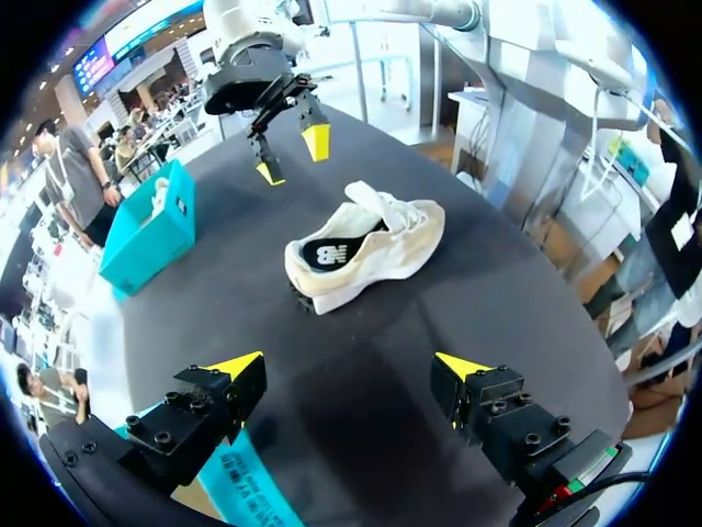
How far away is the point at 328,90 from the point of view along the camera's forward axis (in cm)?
312.7

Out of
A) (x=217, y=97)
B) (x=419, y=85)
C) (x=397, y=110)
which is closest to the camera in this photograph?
(x=217, y=97)

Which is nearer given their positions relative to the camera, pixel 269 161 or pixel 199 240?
pixel 269 161

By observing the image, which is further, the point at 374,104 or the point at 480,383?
the point at 374,104

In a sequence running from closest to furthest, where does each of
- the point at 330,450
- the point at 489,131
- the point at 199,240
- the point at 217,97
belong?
the point at 217,97 < the point at 330,450 < the point at 199,240 < the point at 489,131

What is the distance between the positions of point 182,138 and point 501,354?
2.989 metres

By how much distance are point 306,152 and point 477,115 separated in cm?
91.8

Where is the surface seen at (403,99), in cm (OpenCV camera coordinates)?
(74.5, -232.6, 250.9)

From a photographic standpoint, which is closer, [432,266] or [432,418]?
[432,418]

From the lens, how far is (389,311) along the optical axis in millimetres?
356

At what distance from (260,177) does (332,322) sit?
0.485 meters

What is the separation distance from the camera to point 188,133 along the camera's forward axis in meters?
1.767

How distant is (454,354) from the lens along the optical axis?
1.000 ft

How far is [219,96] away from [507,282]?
19.77 inches

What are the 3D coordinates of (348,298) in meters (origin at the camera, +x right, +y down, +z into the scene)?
(-0.001, 0.045, 0.358)

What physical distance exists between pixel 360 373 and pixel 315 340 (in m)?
0.087

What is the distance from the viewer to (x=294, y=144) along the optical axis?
26.71 inches

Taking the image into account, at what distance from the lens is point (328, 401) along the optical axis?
29.6cm

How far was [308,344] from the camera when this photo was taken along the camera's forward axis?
1.134 ft

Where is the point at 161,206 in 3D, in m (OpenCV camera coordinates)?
(-0.542, -0.179, 0.493)

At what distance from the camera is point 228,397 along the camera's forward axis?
0.064 m

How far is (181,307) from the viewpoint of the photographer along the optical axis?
1.348 ft

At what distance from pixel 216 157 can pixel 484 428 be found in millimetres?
1045
